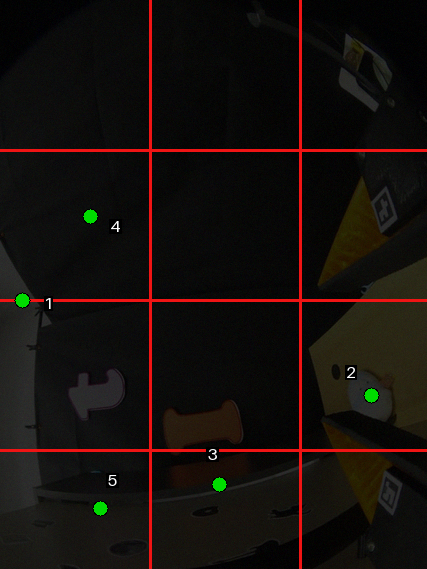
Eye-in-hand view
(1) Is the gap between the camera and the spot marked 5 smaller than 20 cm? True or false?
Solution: false
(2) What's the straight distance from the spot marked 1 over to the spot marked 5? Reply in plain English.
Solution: Looks like 180.4 cm.
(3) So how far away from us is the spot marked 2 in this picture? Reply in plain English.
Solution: Approximately 47.3 cm.
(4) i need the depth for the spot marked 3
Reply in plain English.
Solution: Depth: 32.0 cm.
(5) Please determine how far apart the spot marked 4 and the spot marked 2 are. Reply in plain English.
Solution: Around 105.8 cm, point to point.
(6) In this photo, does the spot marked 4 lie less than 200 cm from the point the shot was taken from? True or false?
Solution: true
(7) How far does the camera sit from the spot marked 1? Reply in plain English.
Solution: It's 138.4 cm away.
